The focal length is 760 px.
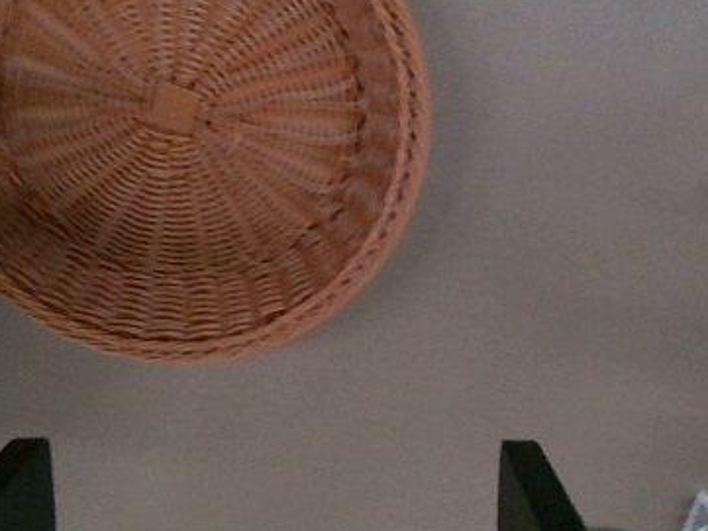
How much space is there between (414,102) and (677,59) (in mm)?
173

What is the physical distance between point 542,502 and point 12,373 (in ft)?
1.601

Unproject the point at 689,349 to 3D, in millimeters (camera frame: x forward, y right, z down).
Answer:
(526, 228, 56)

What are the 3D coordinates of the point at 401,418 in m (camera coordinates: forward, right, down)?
(0.544, 0.033, 0.106)

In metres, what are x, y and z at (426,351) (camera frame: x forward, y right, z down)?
(0.525, 0.049, 0.058)

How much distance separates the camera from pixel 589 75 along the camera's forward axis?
45.7cm

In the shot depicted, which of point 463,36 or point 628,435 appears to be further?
point 628,435

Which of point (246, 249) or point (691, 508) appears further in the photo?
point (691, 508)

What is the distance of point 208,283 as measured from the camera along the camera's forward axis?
0.484 m

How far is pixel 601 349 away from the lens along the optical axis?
0.525 m

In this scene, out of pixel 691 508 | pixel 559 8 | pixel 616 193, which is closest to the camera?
pixel 559 8

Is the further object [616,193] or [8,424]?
[8,424]

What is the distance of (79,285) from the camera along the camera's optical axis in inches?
18.63

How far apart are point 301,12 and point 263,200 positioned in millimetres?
117

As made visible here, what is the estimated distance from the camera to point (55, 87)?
44.8cm

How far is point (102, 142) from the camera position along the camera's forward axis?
46.0 cm

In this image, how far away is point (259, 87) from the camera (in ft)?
1.470

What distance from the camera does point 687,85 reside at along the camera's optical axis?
460mm

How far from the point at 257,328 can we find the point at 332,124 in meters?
0.131

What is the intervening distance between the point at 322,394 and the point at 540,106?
243 millimetres

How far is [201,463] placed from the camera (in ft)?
1.830

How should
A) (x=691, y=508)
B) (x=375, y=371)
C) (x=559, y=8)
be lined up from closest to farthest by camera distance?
(x=559, y=8), (x=375, y=371), (x=691, y=508)

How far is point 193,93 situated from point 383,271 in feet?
0.547
